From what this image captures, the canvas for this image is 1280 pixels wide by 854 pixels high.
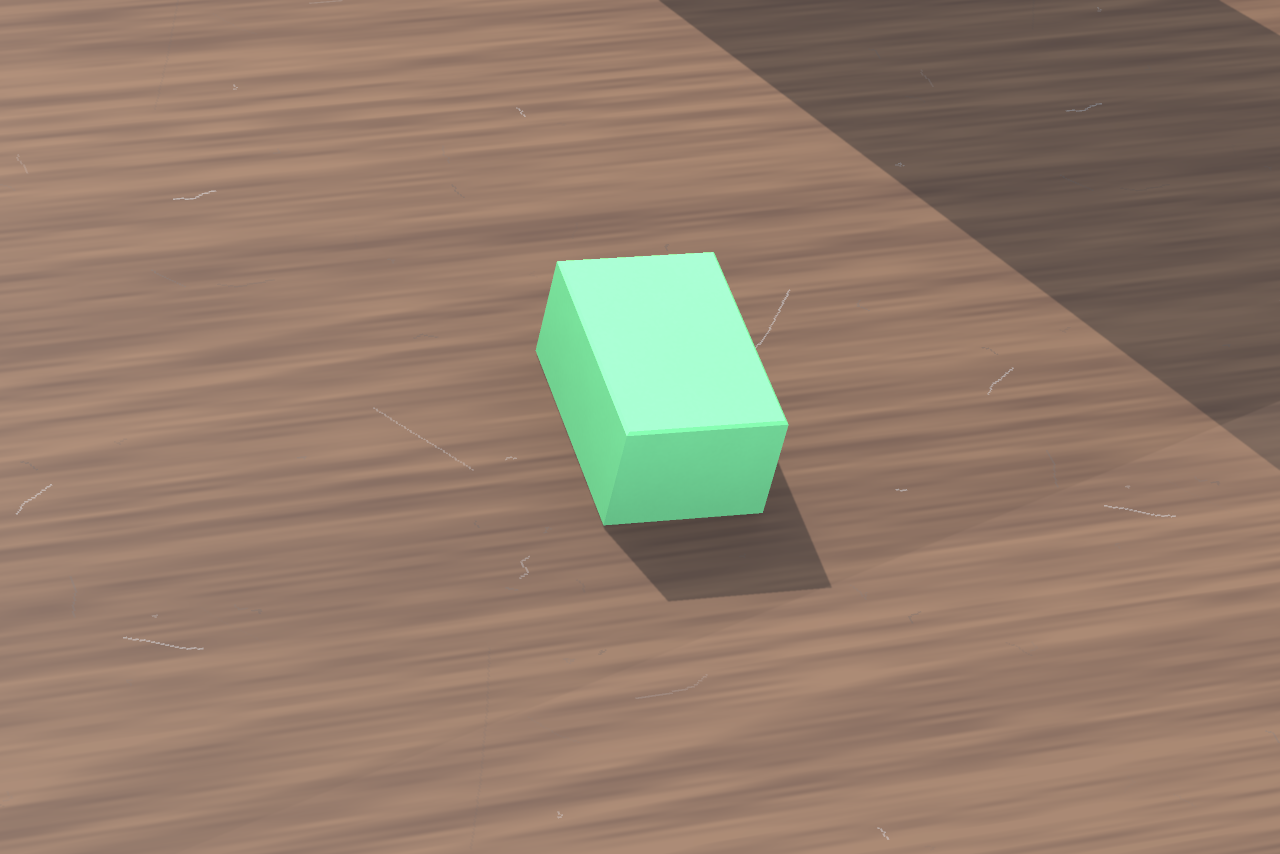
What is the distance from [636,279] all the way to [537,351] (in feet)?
0.087

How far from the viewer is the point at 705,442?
83.2 centimetres

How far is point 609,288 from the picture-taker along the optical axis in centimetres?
85.2

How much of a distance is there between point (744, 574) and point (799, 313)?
0.237 ft

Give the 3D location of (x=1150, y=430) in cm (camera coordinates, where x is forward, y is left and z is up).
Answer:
(88.7, -9.5, -0.1)

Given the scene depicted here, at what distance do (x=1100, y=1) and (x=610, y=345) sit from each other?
18.7 cm

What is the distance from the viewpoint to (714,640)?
826 millimetres

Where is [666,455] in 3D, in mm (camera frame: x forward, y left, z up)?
(832, -5, -5)

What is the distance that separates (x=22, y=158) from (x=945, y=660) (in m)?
0.198

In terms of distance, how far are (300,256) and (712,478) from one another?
0.094 meters

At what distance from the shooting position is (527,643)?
817mm

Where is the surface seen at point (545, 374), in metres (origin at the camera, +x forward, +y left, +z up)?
(0.865, 0.017, 0.010)

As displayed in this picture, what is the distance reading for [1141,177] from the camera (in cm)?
94.1

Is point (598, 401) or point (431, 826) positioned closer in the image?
point (431, 826)

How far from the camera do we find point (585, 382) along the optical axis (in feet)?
2.770

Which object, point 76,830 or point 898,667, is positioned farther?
point 898,667

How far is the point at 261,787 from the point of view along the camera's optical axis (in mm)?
781

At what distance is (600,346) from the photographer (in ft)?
2.756

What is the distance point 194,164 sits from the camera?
2.920 feet

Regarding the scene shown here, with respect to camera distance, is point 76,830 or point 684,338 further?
point 684,338
